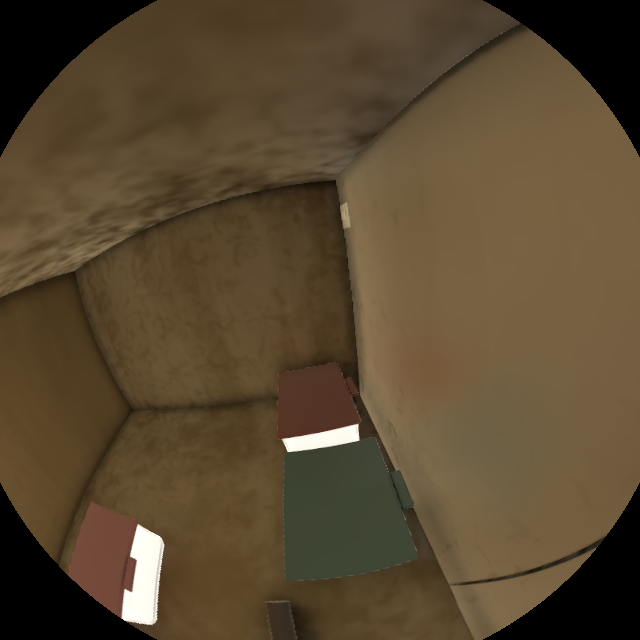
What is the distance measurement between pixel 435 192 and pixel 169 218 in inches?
13.84

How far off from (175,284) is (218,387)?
20.5cm

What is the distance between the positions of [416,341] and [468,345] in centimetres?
6.5

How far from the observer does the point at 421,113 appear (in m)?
0.078

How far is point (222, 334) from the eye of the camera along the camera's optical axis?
1.098 feet

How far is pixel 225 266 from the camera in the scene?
299 millimetres

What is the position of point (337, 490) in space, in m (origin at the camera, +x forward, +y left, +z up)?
(0.156, -0.016, -0.158)

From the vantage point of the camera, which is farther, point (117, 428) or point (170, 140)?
point (117, 428)

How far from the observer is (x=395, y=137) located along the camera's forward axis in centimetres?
11.4

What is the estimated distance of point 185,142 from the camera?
8.7 cm

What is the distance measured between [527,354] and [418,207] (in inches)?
4.42

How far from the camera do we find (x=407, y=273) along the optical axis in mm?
163

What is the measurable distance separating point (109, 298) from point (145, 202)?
25.9 cm

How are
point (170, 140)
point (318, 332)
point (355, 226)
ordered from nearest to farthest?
point (170, 140)
point (355, 226)
point (318, 332)

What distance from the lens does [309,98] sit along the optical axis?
76 millimetres

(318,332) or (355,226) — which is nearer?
(355,226)

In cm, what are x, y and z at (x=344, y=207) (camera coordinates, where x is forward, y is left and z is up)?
(28.1, -3.5, 16.1)

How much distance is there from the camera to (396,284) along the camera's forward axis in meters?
0.188

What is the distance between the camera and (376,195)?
0.178 meters

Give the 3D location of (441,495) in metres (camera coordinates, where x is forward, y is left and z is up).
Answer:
(0.132, -0.113, -0.164)

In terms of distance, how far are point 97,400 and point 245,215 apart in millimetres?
478

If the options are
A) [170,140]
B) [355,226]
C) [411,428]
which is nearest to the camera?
[170,140]

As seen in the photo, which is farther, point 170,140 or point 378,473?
point 378,473
